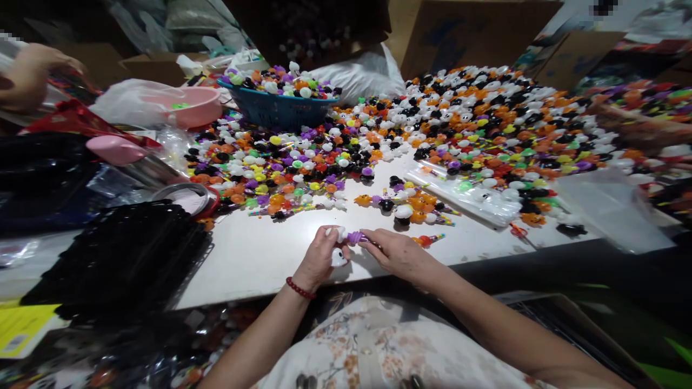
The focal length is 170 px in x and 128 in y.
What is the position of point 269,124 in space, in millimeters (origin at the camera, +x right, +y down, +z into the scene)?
(-234, -308, 560)

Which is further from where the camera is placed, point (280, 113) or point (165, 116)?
point (165, 116)

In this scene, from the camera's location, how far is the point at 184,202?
0.456m

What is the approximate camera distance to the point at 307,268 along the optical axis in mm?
283

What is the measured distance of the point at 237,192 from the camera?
0.463m

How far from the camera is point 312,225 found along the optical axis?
0.439m

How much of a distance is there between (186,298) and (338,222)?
0.356 m

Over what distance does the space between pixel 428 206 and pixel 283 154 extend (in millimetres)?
471

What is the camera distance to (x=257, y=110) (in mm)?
518

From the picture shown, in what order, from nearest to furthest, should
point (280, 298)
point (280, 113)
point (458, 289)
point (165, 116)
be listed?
point (458, 289) → point (280, 298) → point (280, 113) → point (165, 116)

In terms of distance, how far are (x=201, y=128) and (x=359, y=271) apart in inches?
36.52

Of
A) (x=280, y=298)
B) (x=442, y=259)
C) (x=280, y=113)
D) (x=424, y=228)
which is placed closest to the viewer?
(x=280, y=298)

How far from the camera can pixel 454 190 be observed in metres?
0.502

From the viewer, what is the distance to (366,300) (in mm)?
357

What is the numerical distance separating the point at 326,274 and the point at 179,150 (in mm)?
678

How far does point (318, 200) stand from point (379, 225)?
0.192 meters

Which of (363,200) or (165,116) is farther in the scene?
(165,116)

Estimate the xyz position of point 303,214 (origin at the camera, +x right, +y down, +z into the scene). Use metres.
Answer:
(-0.101, 0.071, 0.463)

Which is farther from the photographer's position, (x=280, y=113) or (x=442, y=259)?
(x=280, y=113)

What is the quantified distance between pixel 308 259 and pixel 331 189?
0.250 m

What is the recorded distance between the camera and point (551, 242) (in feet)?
1.415

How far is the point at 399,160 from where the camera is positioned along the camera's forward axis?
25.15 inches

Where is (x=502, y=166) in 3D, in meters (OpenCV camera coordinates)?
(0.482, -0.114, 0.510)
